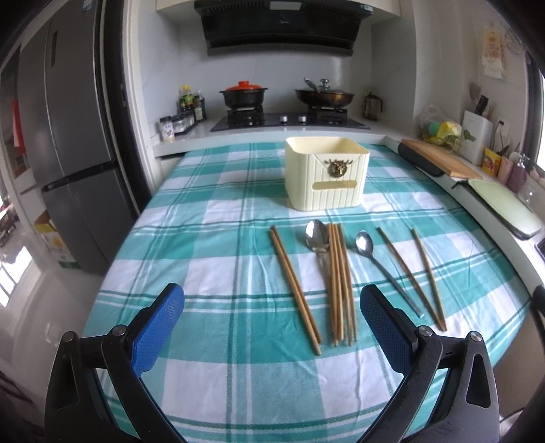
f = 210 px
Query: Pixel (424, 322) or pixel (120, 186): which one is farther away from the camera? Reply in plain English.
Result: Pixel (120, 186) is the more distant one.
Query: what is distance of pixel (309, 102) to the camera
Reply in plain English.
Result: Close to 0.920m.
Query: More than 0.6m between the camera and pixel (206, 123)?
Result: Yes
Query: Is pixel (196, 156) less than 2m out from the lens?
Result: Yes
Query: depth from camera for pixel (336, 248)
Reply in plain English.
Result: 0.340m.
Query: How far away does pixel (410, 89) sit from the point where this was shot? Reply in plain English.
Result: Roughly 0.746m.
